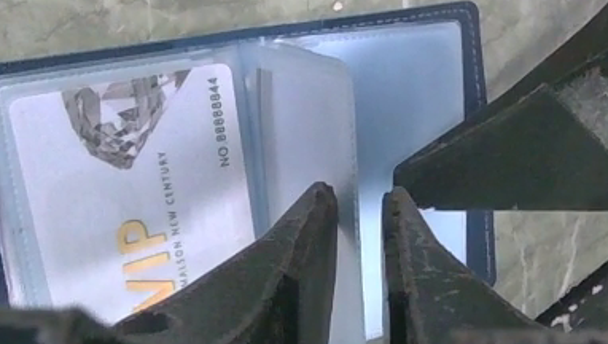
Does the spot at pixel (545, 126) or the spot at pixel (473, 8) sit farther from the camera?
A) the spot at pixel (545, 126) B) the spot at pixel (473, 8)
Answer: B)
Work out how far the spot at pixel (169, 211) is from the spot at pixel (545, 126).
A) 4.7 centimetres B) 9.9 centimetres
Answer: B)
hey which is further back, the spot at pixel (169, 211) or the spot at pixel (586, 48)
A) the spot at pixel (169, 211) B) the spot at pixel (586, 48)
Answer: A)
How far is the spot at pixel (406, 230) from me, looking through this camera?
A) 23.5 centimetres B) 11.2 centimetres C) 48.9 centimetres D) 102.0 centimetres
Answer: B)
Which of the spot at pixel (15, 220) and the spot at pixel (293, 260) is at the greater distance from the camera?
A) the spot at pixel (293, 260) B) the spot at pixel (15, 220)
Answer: B)
